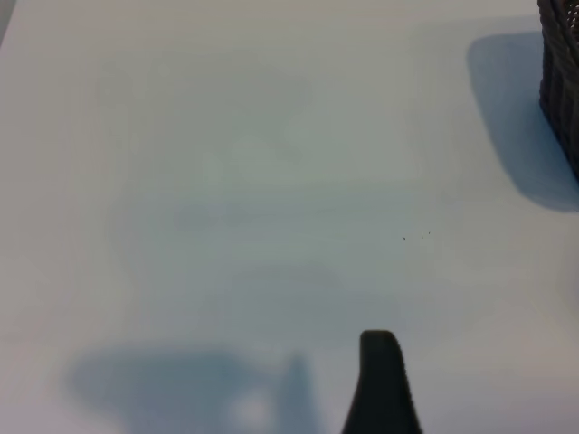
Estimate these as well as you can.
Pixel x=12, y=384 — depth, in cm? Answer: 29.4 cm
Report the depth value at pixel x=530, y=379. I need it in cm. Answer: 29.2 cm
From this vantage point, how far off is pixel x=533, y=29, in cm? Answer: 46.5 cm
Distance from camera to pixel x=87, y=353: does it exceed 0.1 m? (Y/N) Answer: Y
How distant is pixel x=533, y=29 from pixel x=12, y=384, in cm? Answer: 53.0 cm
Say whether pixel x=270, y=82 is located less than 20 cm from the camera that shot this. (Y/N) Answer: N
